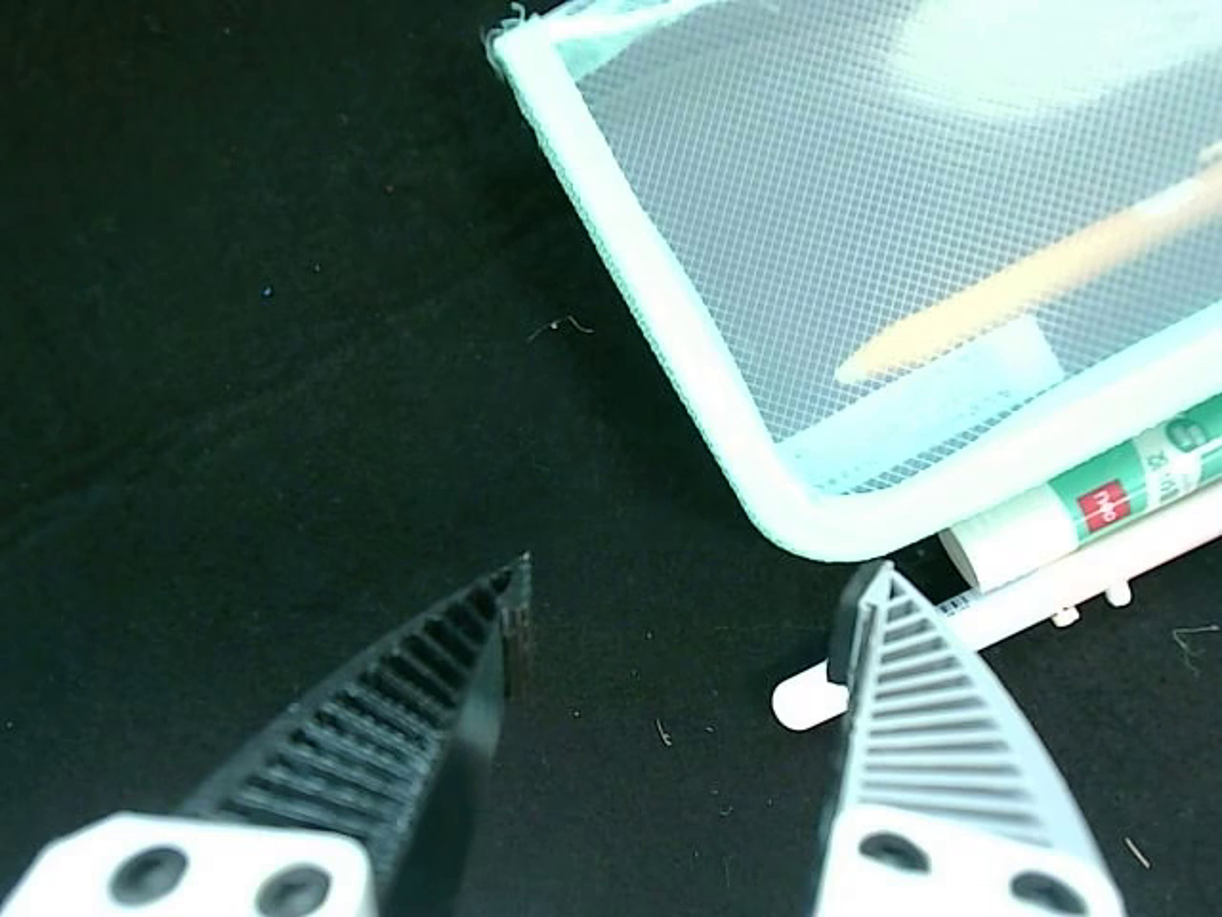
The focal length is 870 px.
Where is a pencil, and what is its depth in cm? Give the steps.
Location: (1033, 287)
Endpoints: (1025, 257), (1048, 301)
Size in pixels = sqrt((1048 - 1025)**2 + (301 - 257)**2) = 50 px
Physical size ~ 1.0 cm
Depth = focal length * physical size / size in pixels = 870 * 1.0 / 50 = 17.4 cm
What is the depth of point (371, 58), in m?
0.191
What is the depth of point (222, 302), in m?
0.198
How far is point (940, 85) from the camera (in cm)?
18.1
